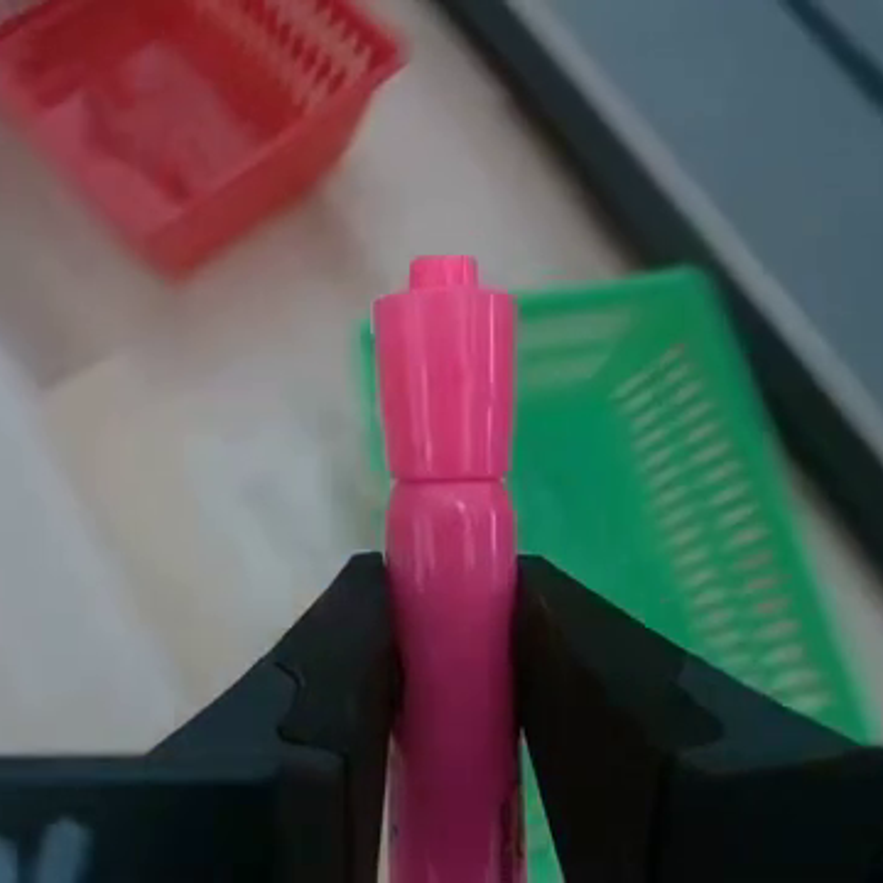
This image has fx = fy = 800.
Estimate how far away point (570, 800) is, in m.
0.08
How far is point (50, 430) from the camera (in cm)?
26.4
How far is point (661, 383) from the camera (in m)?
0.27
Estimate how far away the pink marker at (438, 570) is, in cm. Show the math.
True span ≈ 1.5 cm
Endpoints: (392, 571), (514, 569)
Span in pixels = √((514 − 392)² + (571 − 569)²) = 122 px
Distance from the camera = focal length × true span / span in pixels = 800 × 1.5 / 122 = 9.8 cm
